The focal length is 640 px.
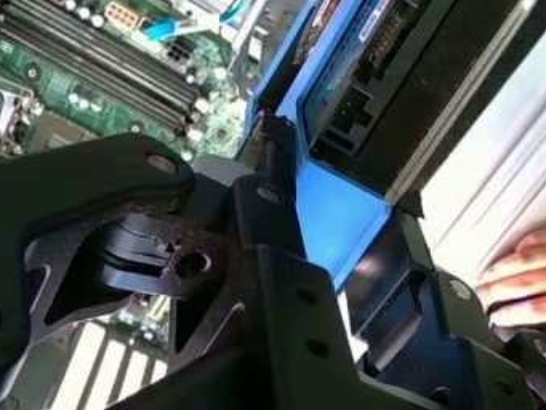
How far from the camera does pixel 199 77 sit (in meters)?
0.425

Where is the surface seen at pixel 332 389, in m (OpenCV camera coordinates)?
(0.007, 0.022, 0.075)

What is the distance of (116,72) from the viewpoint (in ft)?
1.385

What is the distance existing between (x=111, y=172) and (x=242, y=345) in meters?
0.035

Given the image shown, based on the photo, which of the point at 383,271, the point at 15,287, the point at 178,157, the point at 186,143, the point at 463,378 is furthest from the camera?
the point at 186,143

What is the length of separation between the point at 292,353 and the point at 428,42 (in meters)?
0.090

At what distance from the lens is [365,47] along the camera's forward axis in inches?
5.67

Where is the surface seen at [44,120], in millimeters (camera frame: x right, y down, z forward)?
(-156, -57, 438)

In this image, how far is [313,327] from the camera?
0.084m

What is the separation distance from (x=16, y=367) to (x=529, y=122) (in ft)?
1.483

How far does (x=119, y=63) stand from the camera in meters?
0.419

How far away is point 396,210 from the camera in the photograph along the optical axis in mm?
148

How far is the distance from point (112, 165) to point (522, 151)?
424 millimetres

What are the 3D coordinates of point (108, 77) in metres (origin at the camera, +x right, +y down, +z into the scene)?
(-0.108, -0.084, 0.424)

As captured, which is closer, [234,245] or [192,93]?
[234,245]

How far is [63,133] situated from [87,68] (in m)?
0.052

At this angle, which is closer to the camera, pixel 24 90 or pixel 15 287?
pixel 15 287

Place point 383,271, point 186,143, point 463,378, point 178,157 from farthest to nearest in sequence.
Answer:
1. point 186,143
2. point 383,271
3. point 178,157
4. point 463,378

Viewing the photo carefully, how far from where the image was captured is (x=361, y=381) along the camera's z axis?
86mm

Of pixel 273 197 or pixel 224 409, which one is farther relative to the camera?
pixel 273 197

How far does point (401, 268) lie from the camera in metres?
0.132

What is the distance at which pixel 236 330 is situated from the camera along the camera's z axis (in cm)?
9.0

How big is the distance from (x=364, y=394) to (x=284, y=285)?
20 mm
